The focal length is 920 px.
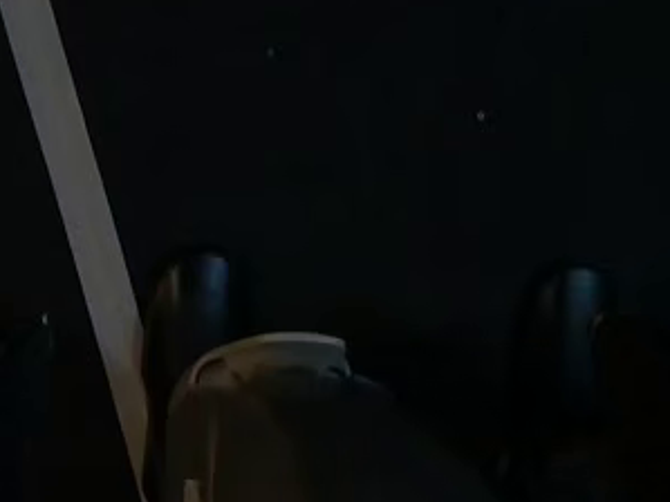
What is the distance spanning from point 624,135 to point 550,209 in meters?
0.073

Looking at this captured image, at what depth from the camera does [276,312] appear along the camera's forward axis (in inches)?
24.39

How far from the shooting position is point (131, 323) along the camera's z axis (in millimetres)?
594

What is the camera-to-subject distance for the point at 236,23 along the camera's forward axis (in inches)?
23.28

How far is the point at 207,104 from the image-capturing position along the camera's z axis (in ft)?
1.954

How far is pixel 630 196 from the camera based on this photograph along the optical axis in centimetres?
65.6

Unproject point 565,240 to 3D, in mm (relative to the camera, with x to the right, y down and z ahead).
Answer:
(162, -7, 652)

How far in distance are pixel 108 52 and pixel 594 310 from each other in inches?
14.69

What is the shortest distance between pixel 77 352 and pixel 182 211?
11.9 cm

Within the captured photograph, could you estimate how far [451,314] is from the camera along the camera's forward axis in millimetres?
643

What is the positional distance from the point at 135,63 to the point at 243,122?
0.080m

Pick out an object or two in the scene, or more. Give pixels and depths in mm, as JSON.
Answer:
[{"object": "pale strip", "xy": [75, 216], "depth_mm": 587}]

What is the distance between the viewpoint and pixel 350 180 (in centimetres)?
61.9

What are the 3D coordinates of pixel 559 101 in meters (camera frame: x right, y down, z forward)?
(0.154, -0.103, 0.637)

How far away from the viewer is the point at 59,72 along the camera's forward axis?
0.576 metres
